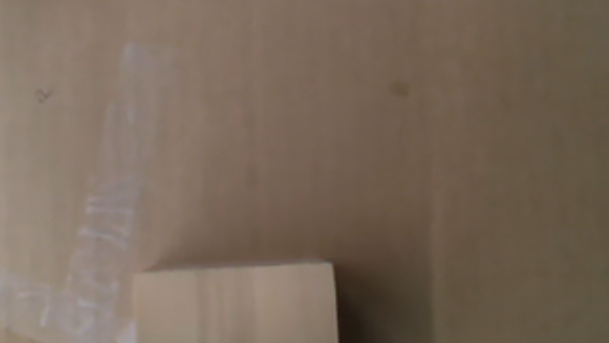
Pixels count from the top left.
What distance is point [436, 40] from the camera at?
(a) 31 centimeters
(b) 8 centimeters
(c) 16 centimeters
a
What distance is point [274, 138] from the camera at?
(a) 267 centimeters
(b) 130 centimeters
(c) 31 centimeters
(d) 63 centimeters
c
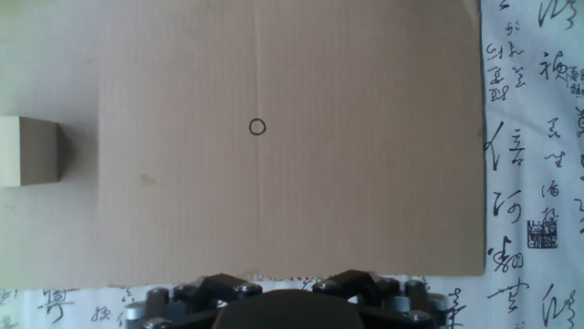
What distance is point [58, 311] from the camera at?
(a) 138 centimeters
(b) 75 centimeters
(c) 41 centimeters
c
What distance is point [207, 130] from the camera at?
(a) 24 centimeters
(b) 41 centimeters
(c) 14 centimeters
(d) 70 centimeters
b
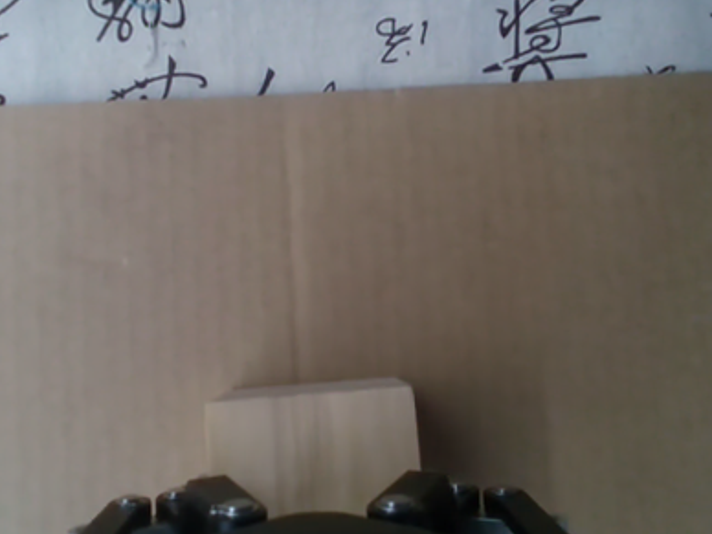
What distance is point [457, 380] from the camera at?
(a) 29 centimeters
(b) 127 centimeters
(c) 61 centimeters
a
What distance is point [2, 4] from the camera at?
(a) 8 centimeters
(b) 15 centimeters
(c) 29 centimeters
c
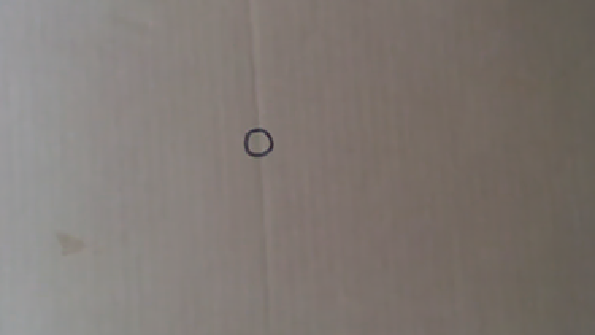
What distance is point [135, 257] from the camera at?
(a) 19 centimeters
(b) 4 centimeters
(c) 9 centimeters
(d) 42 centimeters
d
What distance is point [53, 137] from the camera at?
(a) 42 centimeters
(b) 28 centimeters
a
